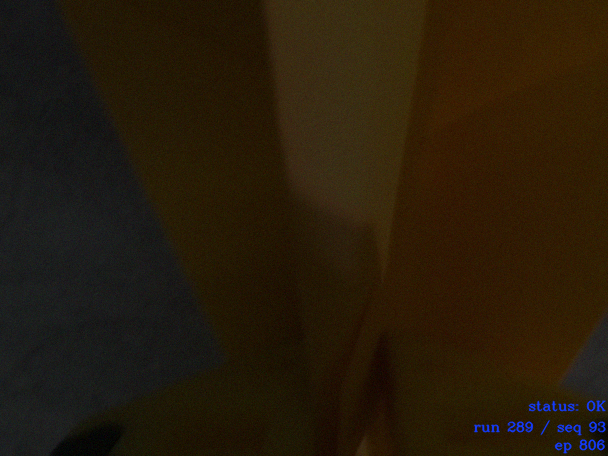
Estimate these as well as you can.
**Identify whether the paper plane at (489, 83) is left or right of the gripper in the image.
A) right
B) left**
A

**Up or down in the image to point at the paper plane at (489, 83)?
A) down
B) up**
B

